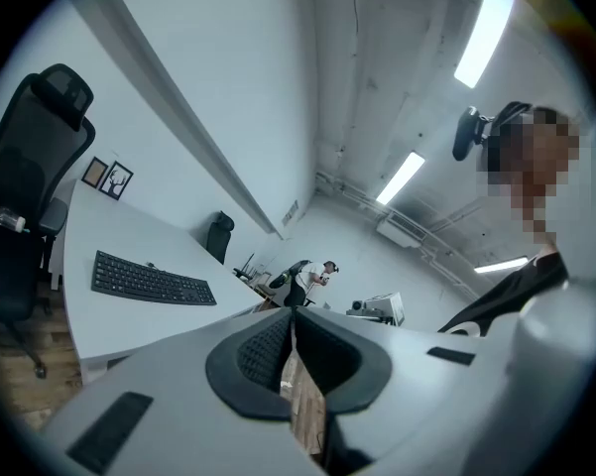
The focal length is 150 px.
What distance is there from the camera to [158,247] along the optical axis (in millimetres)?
575

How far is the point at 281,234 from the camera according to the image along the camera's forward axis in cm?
314.1

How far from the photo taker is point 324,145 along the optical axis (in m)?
2.364

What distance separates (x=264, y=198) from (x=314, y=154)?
1473 mm

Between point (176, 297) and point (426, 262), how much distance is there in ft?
15.253

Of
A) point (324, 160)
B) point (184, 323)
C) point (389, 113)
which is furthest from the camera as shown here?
point (324, 160)

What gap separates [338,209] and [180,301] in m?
3.715

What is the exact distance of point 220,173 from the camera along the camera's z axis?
1.267 metres

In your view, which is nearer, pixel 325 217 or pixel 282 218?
pixel 282 218

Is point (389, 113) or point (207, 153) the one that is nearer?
point (207, 153)

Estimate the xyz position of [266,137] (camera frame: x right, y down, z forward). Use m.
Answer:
(-0.323, -1.047, 1.364)

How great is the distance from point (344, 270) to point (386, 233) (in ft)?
4.259

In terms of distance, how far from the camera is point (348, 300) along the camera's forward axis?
10.150ft

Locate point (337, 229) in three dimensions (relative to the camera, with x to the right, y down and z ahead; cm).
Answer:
(96.0, -20.5, 355.7)

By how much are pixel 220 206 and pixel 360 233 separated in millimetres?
3104

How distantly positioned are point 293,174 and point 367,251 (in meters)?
2.443

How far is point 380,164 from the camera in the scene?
7.224ft

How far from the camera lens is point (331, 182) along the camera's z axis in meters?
3.235

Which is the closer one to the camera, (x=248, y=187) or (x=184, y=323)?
(x=184, y=323)

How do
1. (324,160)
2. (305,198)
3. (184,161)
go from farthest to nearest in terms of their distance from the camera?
(305,198) > (324,160) > (184,161)

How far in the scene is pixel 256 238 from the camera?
8.372 ft

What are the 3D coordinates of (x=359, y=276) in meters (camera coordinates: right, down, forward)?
(1.409, 0.871, 3.234)

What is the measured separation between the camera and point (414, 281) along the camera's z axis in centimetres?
309.9
